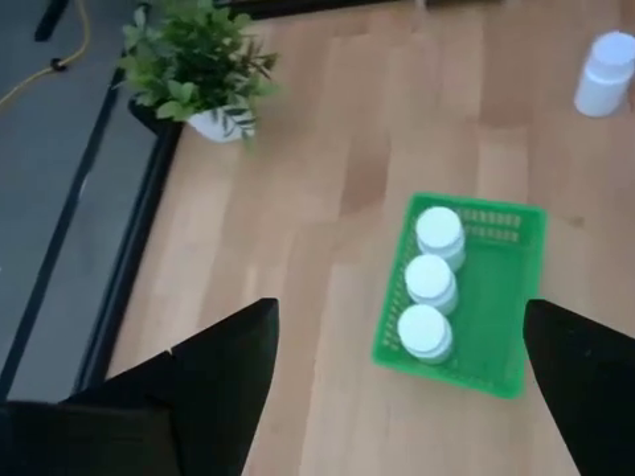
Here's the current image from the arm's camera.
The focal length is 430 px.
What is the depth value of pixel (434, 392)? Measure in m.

0.365 metres

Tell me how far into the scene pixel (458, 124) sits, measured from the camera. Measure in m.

0.457 metres

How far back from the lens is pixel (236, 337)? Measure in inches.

3.2 inches

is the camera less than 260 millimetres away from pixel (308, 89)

no

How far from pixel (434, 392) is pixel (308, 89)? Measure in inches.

15.4 inches

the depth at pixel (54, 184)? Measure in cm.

217.6 centimetres

